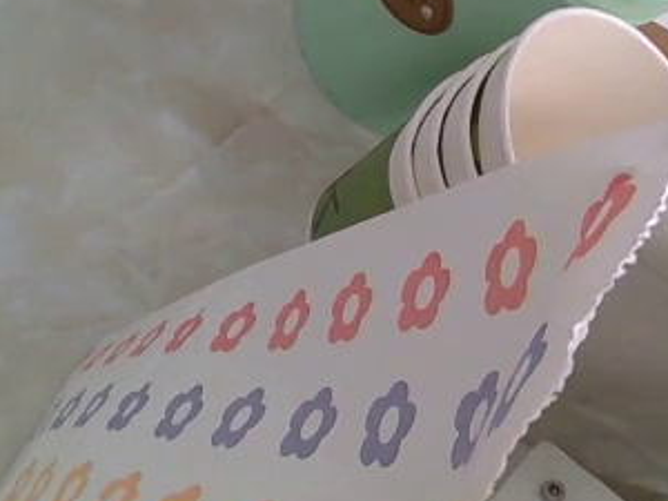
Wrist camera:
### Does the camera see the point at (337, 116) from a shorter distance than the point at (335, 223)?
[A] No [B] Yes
A

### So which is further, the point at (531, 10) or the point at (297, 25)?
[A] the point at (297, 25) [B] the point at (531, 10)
A

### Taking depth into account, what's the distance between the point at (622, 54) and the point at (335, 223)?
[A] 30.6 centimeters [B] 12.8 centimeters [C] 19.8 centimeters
B

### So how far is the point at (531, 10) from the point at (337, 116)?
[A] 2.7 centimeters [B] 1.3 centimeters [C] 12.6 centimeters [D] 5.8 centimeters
C

